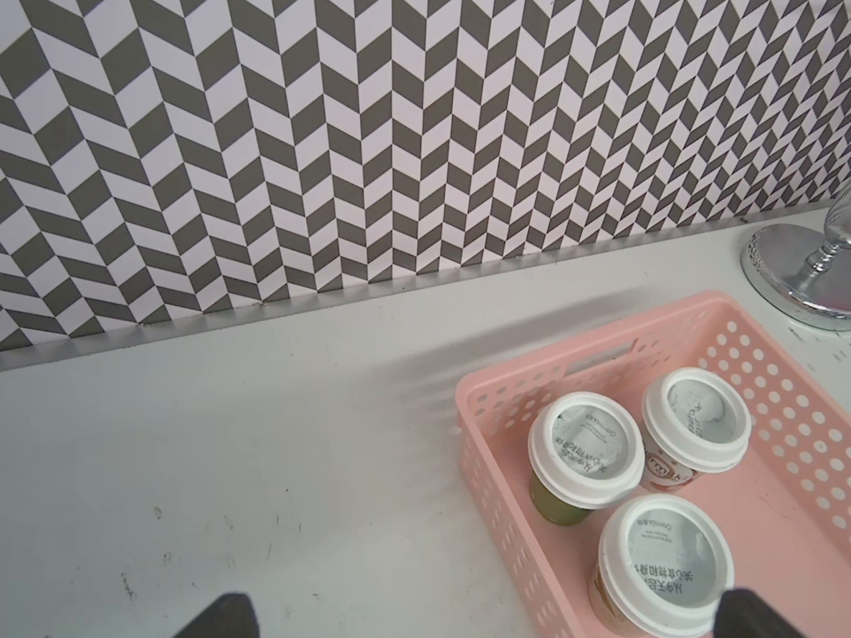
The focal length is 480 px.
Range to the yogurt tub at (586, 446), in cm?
31.1 cm
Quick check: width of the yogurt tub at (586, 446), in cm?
6.9 cm
